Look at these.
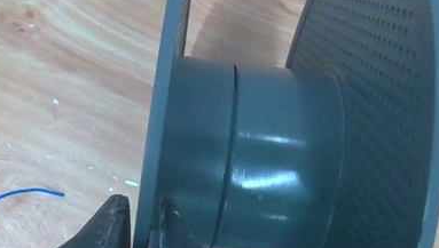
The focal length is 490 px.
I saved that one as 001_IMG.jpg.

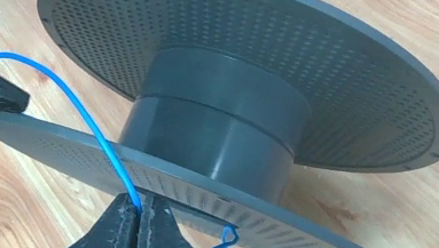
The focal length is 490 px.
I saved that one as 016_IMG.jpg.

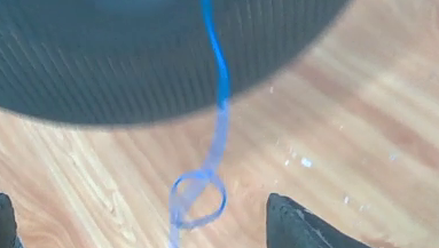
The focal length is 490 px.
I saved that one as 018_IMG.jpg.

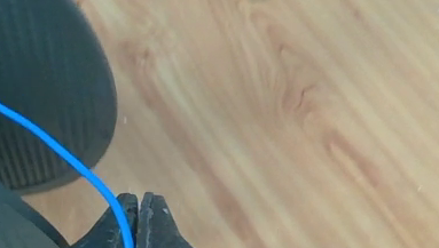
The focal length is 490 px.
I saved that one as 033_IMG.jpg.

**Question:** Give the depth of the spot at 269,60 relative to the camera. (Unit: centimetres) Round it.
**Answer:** 40

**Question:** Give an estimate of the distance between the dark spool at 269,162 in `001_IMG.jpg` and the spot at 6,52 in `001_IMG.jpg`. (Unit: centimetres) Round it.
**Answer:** 21

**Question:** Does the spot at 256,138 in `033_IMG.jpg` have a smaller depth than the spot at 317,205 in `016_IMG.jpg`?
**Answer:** no

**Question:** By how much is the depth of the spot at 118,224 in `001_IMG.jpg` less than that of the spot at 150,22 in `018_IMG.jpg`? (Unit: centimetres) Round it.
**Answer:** 9

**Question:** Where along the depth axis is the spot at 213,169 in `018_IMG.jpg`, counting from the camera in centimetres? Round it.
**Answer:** 37

